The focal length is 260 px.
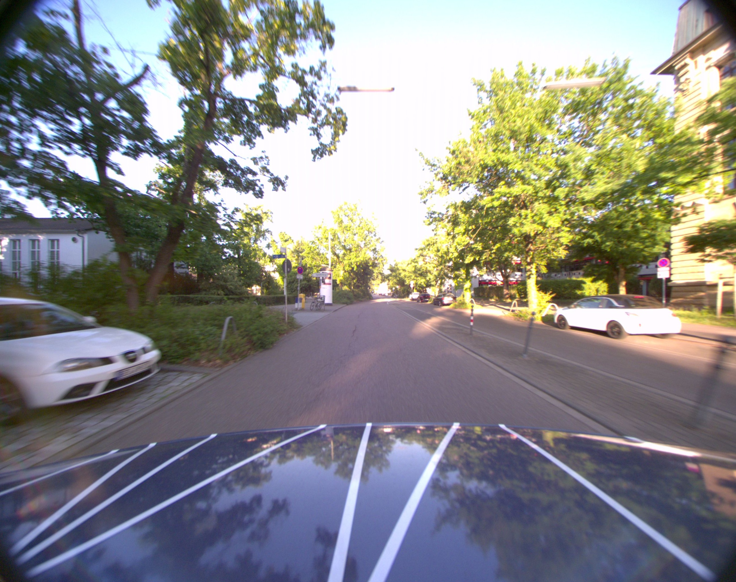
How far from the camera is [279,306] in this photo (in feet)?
83.1

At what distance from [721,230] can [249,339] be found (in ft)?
62.9

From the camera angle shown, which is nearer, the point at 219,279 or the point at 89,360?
the point at 89,360

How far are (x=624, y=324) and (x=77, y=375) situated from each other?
12.8 metres

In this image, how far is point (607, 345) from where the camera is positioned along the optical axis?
8146mm

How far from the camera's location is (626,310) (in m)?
8.47

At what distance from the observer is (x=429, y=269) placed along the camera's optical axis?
112ft

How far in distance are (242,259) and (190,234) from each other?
3232 centimetres

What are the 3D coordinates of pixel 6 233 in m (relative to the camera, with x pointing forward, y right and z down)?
(22.99, -32.31, -5.36)

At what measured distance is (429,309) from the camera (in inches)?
968

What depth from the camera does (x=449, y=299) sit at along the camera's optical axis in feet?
92.8

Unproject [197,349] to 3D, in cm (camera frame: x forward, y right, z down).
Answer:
(578, -384, 123)

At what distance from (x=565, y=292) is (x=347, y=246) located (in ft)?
96.7

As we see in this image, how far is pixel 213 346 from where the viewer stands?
581 cm

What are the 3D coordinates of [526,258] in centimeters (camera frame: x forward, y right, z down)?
(1511, 918, -207)

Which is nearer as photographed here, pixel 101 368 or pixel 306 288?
pixel 101 368

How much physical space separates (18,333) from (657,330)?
49.2 feet

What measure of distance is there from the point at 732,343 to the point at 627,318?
2.95 metres

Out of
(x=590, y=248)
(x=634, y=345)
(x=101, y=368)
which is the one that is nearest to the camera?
(x=101, y=368)

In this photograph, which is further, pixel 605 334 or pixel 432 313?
pixel 432 313

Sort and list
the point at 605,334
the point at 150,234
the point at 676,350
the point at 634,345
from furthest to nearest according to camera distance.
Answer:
1. the point at 150,234
2. the point at 605,334
3. the point at 634,345
4. the point at 676,350

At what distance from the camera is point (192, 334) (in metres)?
6.44

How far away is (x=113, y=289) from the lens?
749 centimetres
